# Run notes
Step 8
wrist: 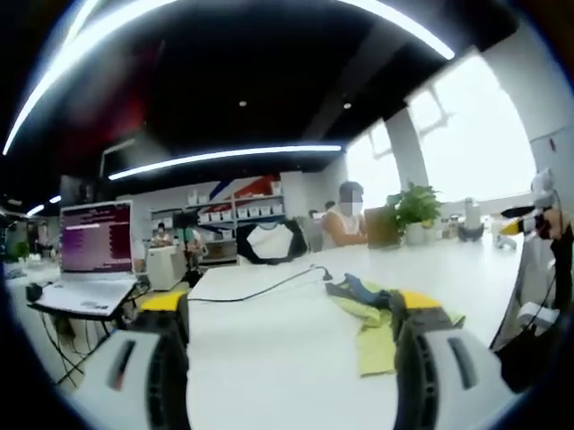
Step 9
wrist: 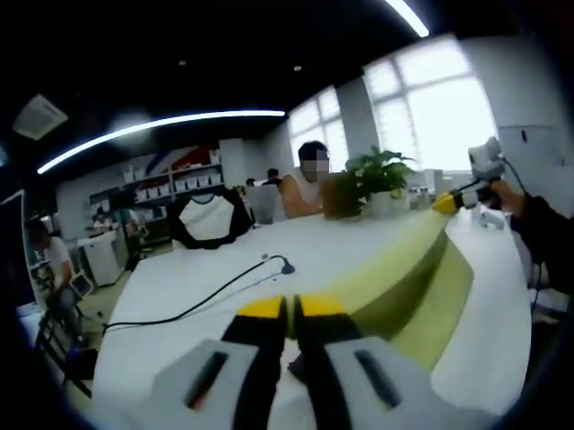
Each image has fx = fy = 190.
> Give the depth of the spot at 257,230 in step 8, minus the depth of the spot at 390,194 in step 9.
47 centimetres
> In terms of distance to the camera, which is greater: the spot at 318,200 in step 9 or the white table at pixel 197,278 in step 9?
The spot at 318,200 in step 9
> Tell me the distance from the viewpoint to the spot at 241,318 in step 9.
8 centimetres
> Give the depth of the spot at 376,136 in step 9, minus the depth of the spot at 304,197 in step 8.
-316 centimetres
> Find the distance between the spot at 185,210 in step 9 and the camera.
92 centimetres
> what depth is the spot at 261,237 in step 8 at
128 centimetres
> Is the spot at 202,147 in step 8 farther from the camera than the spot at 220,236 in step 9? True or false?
True
